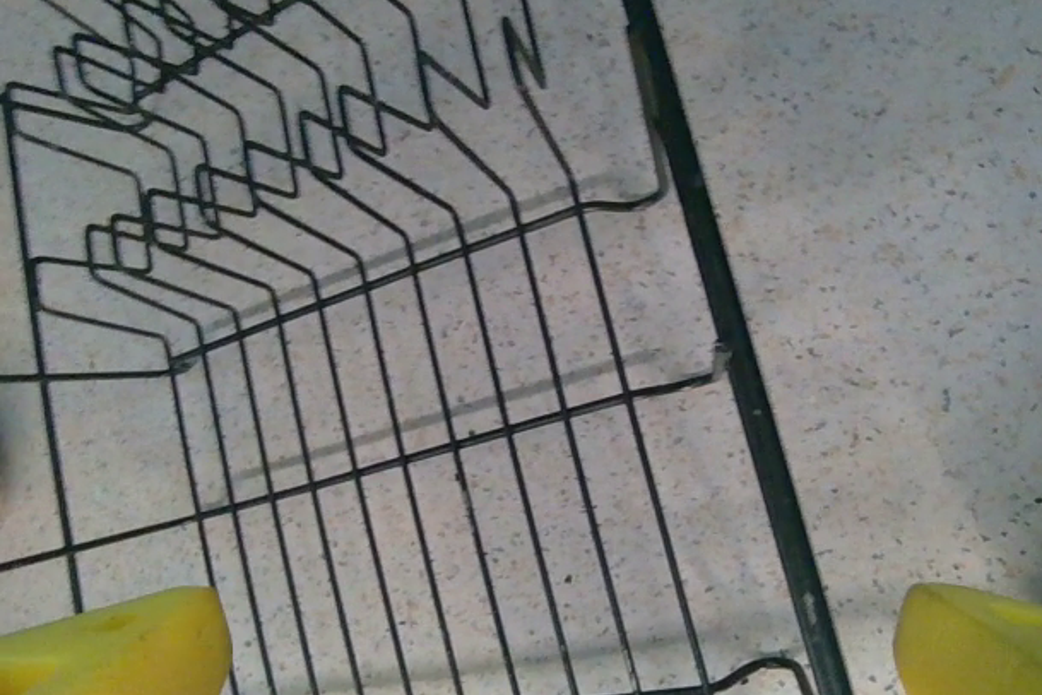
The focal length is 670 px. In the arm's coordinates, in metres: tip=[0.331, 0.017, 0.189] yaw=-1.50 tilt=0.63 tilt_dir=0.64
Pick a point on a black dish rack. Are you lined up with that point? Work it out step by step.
Black dish rack: at (177, 259)
Where the gripper would land if lowered vertically: (726, 487)
Error right in the picture ~ -0.294 m
Error up in the picture ~ 0.117 m
Picture right, in the arm's axes = (cos(yaw), sin(yaw)) = (cos(-1.50), sin(-1.50)) = (0.071, -0.997)
Picture up, in the arm's axes = (-sin(yaw), cos(yaw)) = (0.997, 0.071)
Move = error right * picture right + error up * picture up = -0.294 * (0.071, -0.997) + 0.117 * (0.997, 0.071) = (0.096, 0.301) m
New position = tip + move = (0.331, 0.017) + (0.096, 0.301) = (0.427, 0.318) m
Distance to move = sqrt(0.096**2 + 0.301**2) = 0.316 m
Lined up (within 0.02 m)? 0.316 >= 0.02, so no
